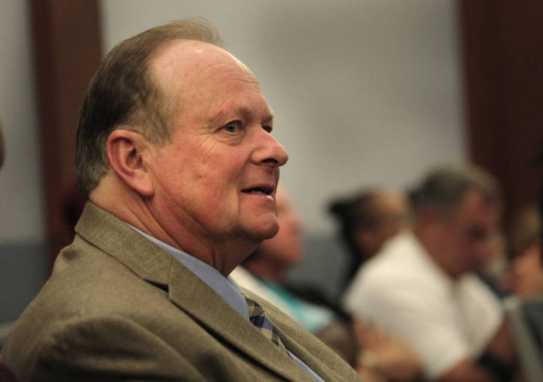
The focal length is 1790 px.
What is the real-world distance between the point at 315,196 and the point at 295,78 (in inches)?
25.0

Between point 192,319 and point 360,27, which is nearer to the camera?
point 192,319

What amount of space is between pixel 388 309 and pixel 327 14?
115 inches

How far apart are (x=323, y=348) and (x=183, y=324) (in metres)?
0.79

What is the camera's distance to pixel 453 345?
23.4 feet

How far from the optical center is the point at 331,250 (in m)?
9.66

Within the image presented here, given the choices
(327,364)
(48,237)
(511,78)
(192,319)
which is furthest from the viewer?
(511,78)

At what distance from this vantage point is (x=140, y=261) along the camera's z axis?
9.14 feet

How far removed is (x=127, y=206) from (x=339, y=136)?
6.97 meters

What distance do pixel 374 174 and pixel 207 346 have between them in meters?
7.80

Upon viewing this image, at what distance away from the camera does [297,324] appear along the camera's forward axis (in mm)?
3414

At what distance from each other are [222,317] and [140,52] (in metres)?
0.53

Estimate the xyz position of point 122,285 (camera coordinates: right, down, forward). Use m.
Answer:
(-0.22, 0.14, 2.62)

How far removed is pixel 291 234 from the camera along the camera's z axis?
655 cm

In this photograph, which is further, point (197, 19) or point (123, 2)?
point (123, 2)

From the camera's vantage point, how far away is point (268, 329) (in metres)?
3.04

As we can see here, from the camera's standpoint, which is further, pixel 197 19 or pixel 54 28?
pixel 54 28

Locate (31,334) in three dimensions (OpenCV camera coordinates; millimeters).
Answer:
(-349, 209, 2604)

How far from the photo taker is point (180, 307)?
8.87 feet

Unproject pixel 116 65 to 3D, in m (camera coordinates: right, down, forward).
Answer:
(-0.26, -0.21, 3.02)

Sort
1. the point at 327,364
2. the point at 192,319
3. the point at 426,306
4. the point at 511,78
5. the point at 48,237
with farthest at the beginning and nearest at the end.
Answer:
the point at 511,78, the point at 426,306, the point at 48,237, the point at 327,364, the point at 192,319

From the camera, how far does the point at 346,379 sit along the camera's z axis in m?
3.26

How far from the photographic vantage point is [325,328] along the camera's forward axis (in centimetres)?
573
